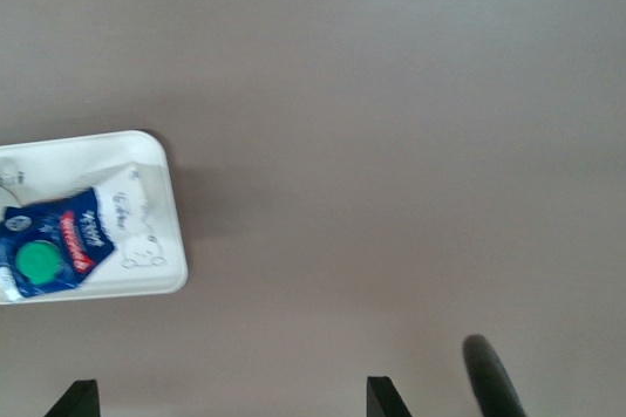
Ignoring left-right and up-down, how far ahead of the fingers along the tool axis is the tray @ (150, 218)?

About 42.5 cm, forward only.

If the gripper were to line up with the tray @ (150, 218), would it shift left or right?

Left.

